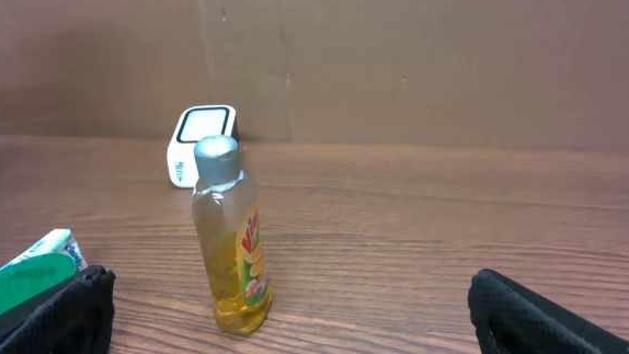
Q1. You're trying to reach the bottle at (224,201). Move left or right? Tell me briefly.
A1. Left for the bottle at (224,201).

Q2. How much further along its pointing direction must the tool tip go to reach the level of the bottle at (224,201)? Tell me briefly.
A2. 14.1 cm in the pointing direction.

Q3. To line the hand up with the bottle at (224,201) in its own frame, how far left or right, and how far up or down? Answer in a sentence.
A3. It's 5.4 cm left and 6.2 cm down in the gripper's frame.

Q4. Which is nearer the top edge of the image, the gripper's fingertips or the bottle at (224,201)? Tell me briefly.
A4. The bottle at (224,201) is nearer the top of the image than the gripper's fingertips.

